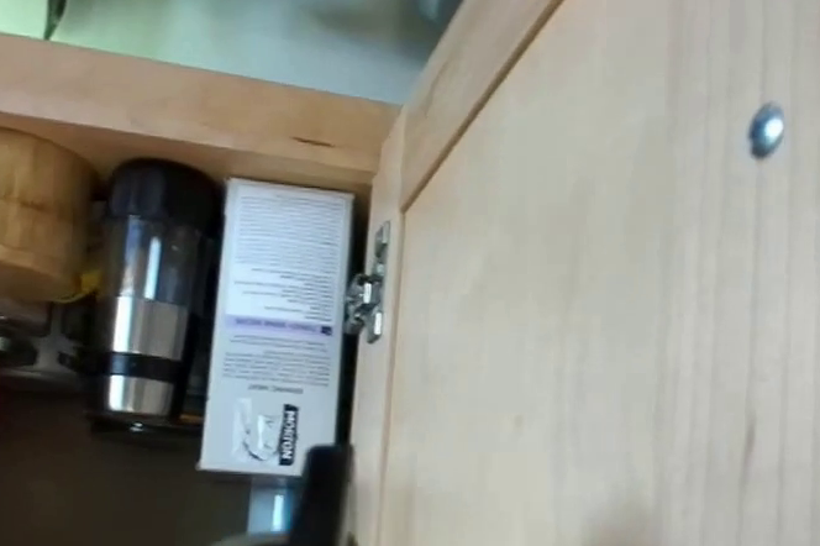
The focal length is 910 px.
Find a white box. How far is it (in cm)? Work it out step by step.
Position in the image: (272, 404)
Edge pixels: (264, 475), (294, 187)
Size in pixels = √((294 − 264)² + (475 − 187)²) = 290 px
Real size ≈ 16.2 cm
Distance = focal length × real size ÷ size in pixels = 910 × 16.2 ÷ 290 = 50.8 cm
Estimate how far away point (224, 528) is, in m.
0.672
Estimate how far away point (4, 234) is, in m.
0.464
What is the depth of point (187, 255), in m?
0.497
